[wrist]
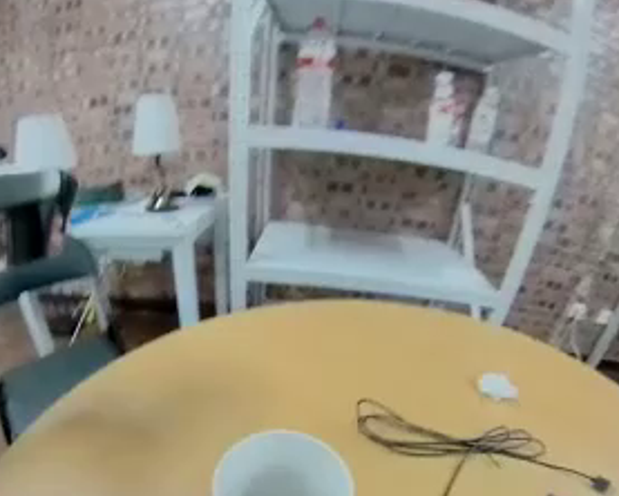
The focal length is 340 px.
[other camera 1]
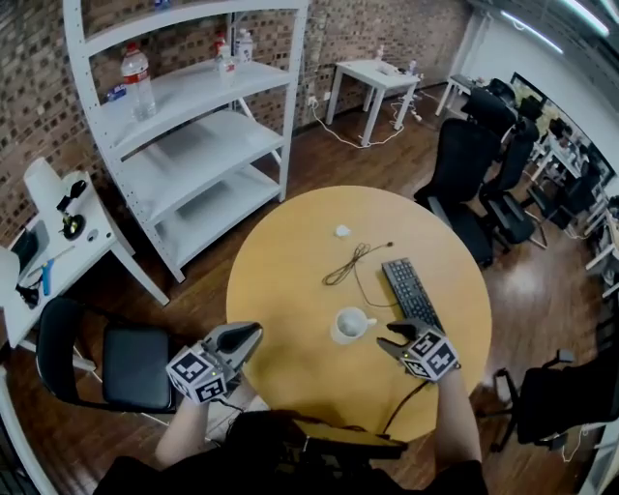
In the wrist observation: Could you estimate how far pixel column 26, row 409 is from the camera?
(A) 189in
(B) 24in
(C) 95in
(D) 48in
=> (B) 24in
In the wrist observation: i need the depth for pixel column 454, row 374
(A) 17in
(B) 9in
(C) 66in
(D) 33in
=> (A) 17in
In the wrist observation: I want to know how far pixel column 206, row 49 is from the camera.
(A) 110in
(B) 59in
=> (B) 59in
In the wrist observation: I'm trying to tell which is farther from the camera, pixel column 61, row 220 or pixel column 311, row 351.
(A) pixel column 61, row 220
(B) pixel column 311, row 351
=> (B) pixel column 311, row 351
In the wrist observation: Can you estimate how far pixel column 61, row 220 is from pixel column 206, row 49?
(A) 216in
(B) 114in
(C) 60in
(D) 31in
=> (C) 60in
